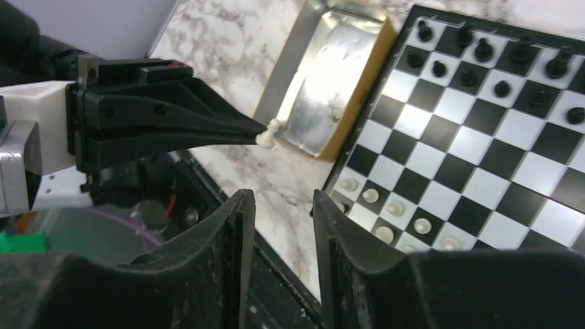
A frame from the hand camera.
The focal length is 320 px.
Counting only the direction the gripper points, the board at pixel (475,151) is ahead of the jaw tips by one hundred twenty-six millimetres.
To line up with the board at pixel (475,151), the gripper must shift right.
